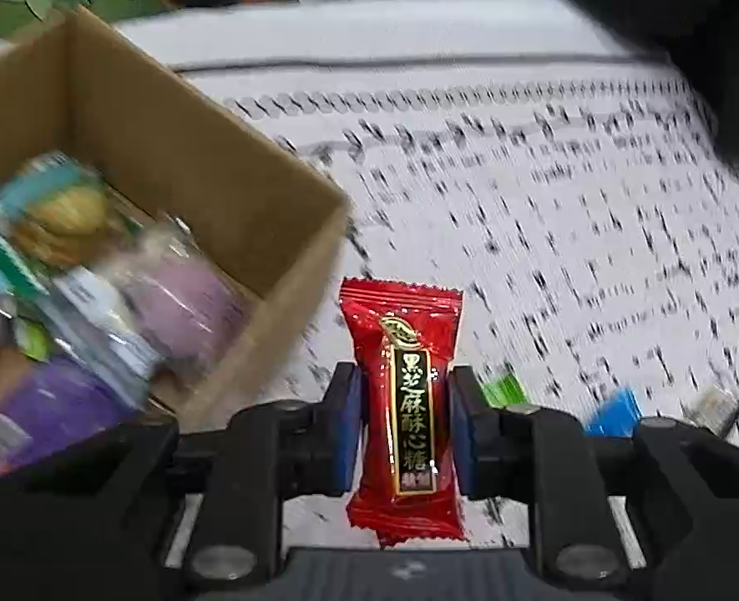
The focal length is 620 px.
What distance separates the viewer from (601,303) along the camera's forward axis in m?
0.34

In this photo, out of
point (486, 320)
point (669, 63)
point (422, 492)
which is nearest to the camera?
point (422, 492)

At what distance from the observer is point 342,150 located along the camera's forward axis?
1.109ft

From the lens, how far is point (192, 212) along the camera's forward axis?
259 millimetres

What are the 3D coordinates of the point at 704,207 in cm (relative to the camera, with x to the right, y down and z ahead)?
(24.5, -6.3, 40.5)

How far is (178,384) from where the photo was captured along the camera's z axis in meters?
0.25

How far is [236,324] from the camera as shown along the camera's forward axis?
0.779 feet

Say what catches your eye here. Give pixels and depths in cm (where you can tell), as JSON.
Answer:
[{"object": "cardboard box", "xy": [213, 143], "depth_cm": 22.3}, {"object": "green packet", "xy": [505, 389]}, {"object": "red candy packet", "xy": [405, 402], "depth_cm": 13.8}]

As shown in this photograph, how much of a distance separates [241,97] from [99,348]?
0.17 metres

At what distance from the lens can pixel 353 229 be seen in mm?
314

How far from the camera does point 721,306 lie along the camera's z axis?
36.4 centimetres

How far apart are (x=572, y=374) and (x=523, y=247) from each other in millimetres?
77

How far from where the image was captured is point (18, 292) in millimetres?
219

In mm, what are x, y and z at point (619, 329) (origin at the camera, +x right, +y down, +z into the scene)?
(142, 19, 336)

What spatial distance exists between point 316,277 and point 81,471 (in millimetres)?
136

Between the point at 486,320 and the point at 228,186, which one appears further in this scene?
the point at 486,320

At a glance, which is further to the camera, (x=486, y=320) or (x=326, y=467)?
(x=486, y=320)

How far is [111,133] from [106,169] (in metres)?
0.03
